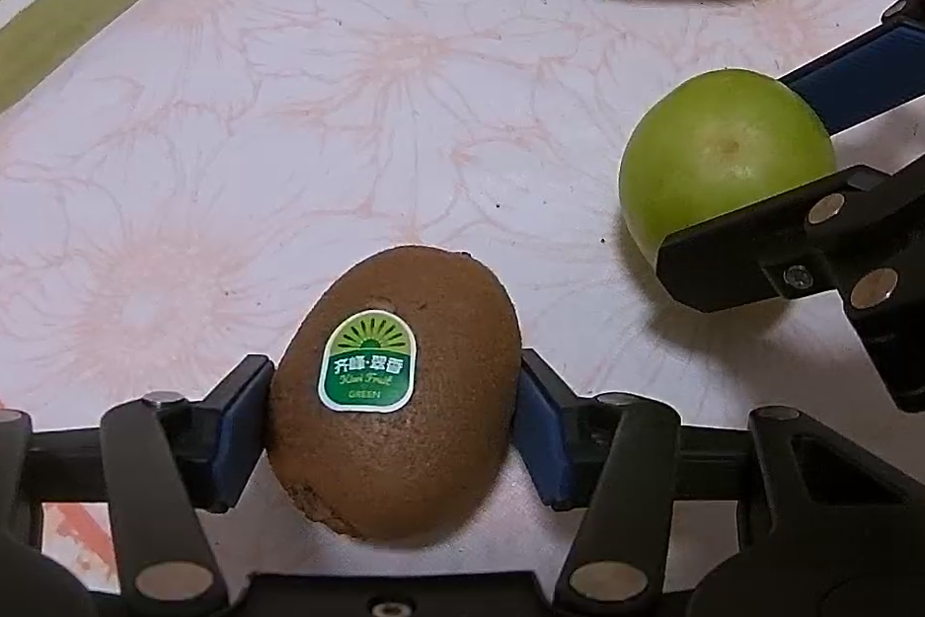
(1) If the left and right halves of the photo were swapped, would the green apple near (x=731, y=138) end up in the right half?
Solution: no
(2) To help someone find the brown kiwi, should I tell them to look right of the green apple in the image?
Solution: no
